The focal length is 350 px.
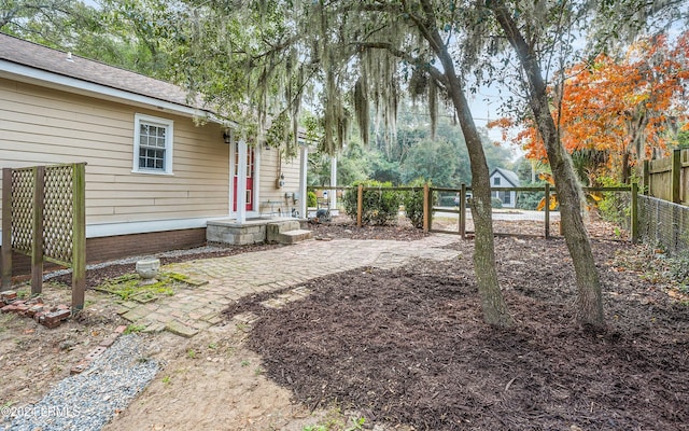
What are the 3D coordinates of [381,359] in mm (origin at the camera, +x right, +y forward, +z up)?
(261, 2443, -1008)

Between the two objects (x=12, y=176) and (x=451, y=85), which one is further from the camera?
(x=12, y=176)

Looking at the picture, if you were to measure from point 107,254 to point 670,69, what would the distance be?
10.7 meters

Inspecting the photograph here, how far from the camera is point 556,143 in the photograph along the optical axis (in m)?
2.77

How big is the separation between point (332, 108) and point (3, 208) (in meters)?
4.53

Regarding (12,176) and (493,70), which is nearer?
(493,70)

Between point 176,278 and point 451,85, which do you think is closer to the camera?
point 451,85

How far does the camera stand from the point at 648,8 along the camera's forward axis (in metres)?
3.21

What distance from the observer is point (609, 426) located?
1.73 meters

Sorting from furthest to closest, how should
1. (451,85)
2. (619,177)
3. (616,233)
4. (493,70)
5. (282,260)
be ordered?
1. (619,177)
2. (616,233)
3. (282,260)
4. (493,70)
5. (451,85)

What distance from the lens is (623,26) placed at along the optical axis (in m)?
3.35

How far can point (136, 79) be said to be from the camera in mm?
7297

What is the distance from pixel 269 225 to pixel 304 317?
16.0ft

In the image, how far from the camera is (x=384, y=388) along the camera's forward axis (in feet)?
6.94

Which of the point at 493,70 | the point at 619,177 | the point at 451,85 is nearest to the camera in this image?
the point at 451,85

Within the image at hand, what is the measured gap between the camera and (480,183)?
9.45ft

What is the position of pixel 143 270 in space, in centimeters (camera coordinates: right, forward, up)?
(-256, 443, -71)

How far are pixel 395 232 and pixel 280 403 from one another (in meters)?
7.50

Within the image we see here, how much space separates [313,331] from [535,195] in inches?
1153

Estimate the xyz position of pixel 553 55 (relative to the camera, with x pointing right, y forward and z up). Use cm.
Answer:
(170, 283, 130)

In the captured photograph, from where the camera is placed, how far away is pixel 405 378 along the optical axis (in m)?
2.19

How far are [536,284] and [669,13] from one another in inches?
124

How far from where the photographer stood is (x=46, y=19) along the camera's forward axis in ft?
40.1
